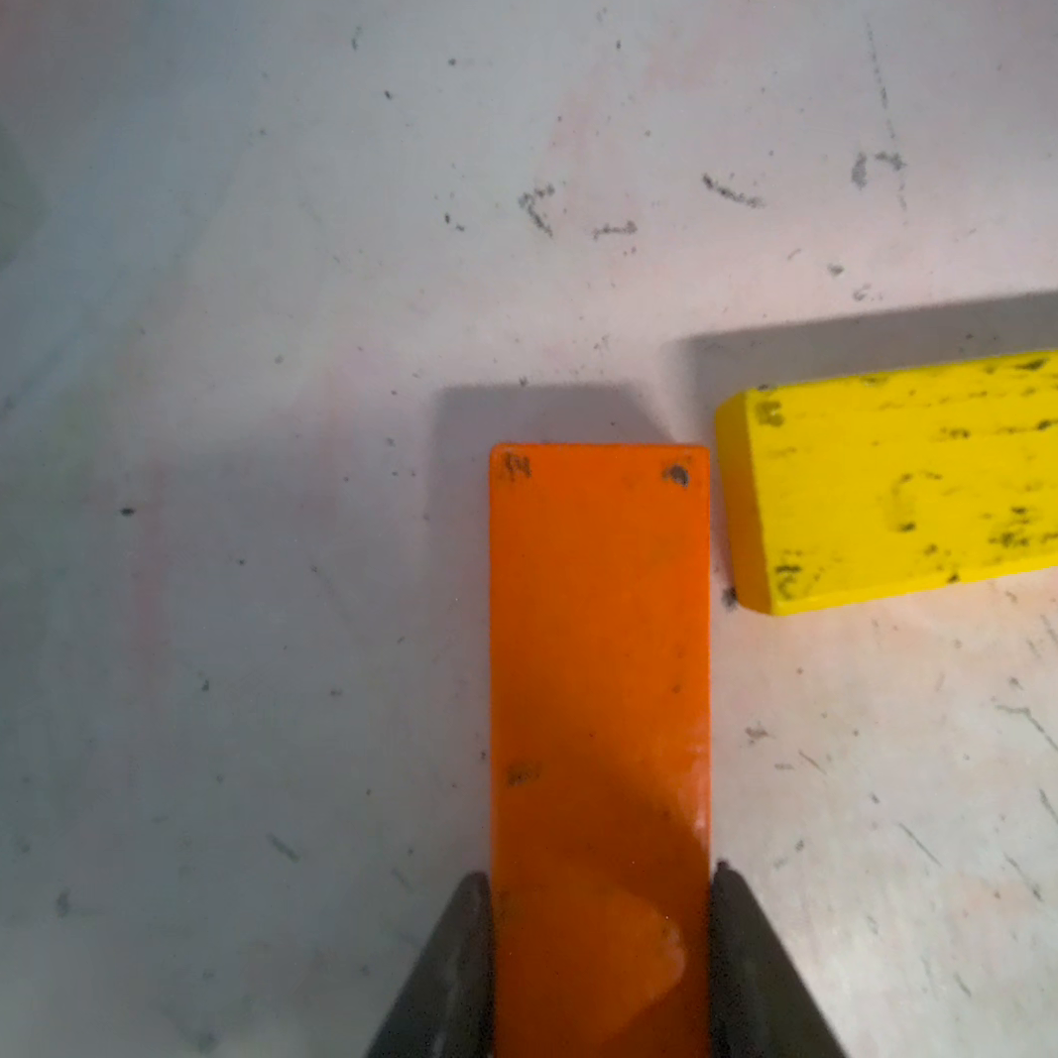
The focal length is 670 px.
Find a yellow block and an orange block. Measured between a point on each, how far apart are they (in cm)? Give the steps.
Yellow block: pixel (981, 469), depth ~ 9.2 cm
Orange block: pixel (571, 746), depth ~ 7.9 cm
Gap in the image plane ~ 6.4 cm
Depth gap = 9.2 - 7.9 = 1.3 cm
Total distance = sqrt(gap in the image plane**2 + depth gap**2) = sqrt(6.4**2 + 1.3**2) = 6.5 cm
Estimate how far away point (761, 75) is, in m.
0.101
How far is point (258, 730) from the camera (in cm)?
9.1
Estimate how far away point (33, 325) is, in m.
0.087
